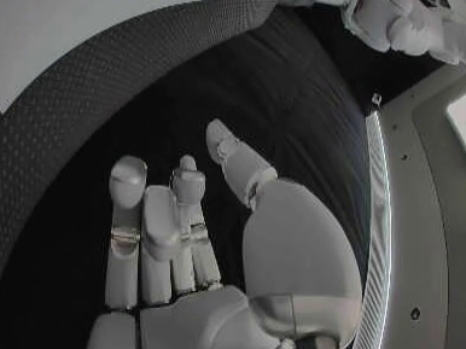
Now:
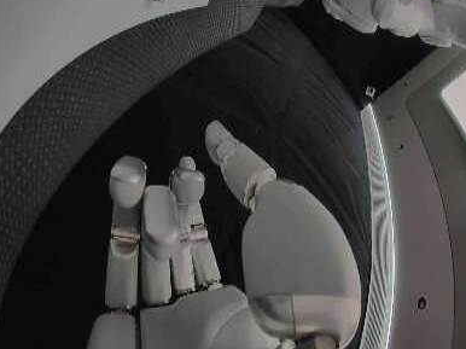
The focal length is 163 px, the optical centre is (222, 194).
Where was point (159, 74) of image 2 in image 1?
[172, 61]
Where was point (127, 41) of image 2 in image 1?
[145, 25]
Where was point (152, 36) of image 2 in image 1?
[169, 23]
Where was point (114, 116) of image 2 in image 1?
[125, 98]
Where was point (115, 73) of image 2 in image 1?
[130, 55]
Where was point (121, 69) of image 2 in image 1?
[136, 52]
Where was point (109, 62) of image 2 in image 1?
[126, 43]
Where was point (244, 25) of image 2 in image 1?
[256, 21]
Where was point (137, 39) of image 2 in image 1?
[154, 24]
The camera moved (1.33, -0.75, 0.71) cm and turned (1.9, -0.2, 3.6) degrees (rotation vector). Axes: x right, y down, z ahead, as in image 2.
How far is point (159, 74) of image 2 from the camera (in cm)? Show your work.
Same point in image 1: (172, 61)
Lens distortion: too large to triangulate
Depth ≈ 30.7 cm
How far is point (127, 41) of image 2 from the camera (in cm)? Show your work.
Same point in image 1: (145, 25)
Lens distortion: too large to triangulate
Depth ≈ 16.9 cm
